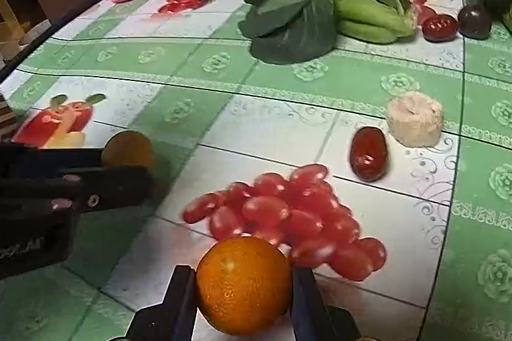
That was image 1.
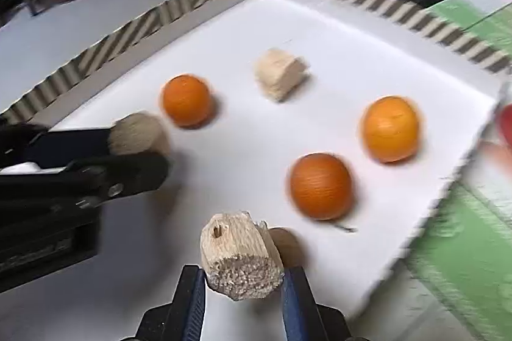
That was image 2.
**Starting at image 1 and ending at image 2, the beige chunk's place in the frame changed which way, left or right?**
left

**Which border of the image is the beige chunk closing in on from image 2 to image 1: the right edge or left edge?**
right edge

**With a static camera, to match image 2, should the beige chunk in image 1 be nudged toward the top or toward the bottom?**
toward the bottom

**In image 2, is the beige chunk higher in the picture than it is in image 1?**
no

